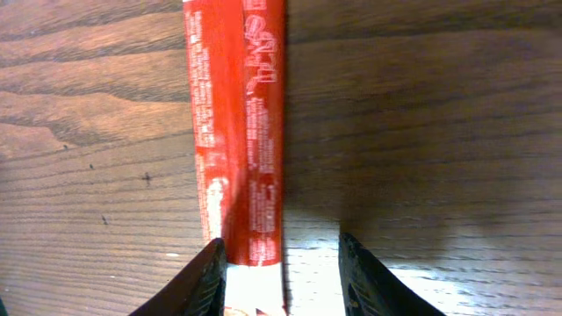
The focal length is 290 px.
more distant: the spot at pixel x=155, y=92 or the spot at pixel x=169, y=295:
spot at pixel x=155, y=92
depth at the spot at pixel x=406, y=240 (cm):
8.9
nearer item, the spot at pixel x=59, y=152 vs the spot at pixel x=405, y=230:
spot at pixel x=405, y=230
